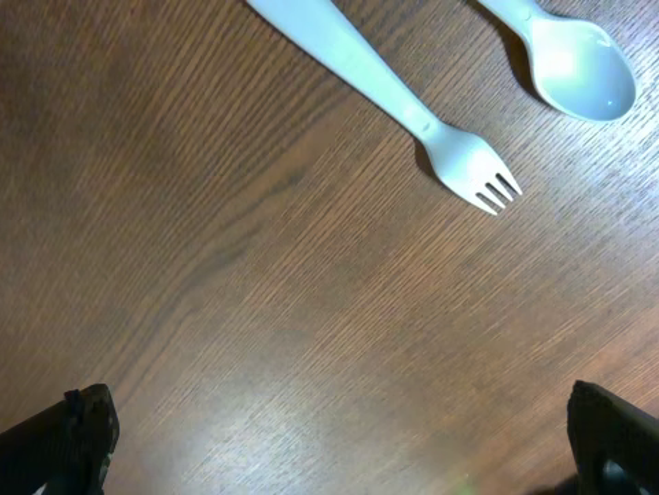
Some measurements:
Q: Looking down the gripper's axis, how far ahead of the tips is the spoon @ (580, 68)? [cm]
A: 12.8 cm
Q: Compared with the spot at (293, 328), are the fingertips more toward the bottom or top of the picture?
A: bottom
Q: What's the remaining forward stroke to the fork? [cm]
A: 12.6 cm
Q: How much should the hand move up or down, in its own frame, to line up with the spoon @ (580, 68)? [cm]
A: 6.2 cm up
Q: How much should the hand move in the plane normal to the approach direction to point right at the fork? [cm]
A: 0.8 cm left; 7.9 cm up
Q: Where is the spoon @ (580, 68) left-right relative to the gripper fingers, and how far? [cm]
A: 10.4 cm right
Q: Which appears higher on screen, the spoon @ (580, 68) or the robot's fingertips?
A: the spoon @ (580, 68)
